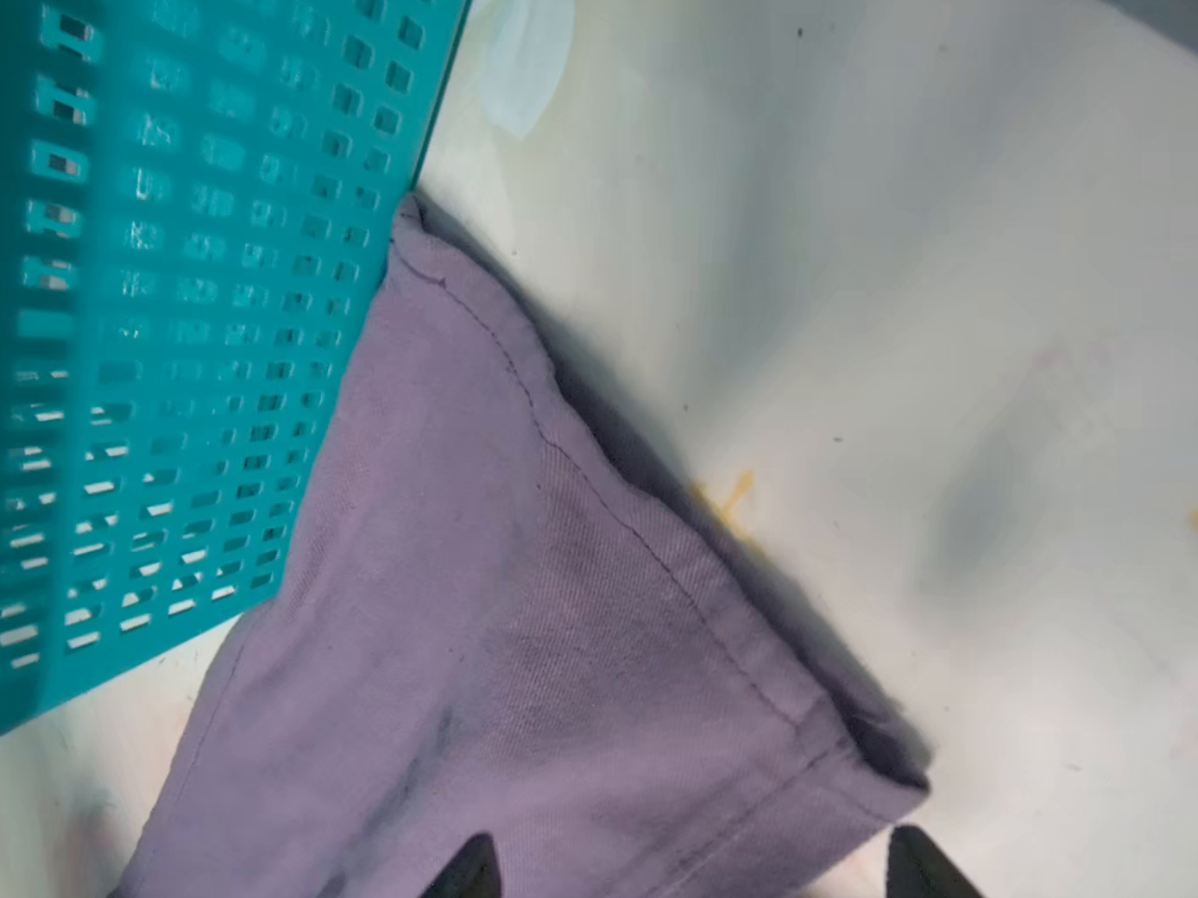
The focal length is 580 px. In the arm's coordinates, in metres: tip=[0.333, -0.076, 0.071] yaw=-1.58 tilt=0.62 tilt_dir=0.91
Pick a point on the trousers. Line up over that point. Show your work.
Trousers: at (516, 657)
Where the gripper would land: (796, 710)
Offset right in the image ≈ -0.093 m
Offset up in the image ≈ -0.003 m
Image right, in the arm's axes = (cos(yaw), sin(yaw)) = (cos(-1.58), sin(-1.58)) = (-0.009, -1.000)
Image up, in the arm's axes = (-sin(yaw), cos(yaw)) = (1.000, -0.009)
Move = offset right × image right + offset up × image up = -0.093 × (-0.009, -1.000) + (-0.003) × (1.000, -0.009) = (-0.002, 0.093) m
Target = tip + move = (0.333, -0.076) + (-0.002, 0.093) = (0.331, 0.017) m
Distance to move = √((-0.002)² + 0.093²) = 0.093 m
Lined up already (within 0.02 m)? 0.093 ≥ 0.02, so no
